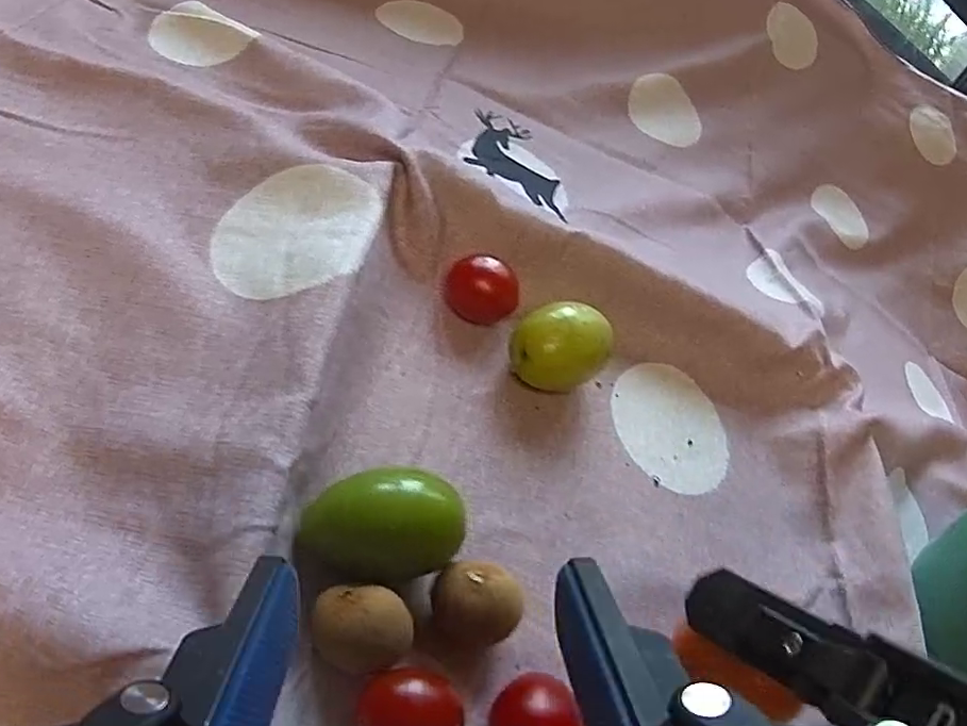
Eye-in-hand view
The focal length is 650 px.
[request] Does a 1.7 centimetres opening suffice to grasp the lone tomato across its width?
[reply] No
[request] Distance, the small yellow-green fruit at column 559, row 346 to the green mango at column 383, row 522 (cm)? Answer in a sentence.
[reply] A string stretched from the small yellow-green fruit to the green mango would measure 10.6 centimetres.
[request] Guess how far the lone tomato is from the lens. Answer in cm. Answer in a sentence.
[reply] The estimated depth of the lone tomato from the camera is 25.7 centimetres.
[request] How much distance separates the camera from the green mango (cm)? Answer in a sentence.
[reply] The estimated depth of the green mango from the camera is 17.1 centimetres.
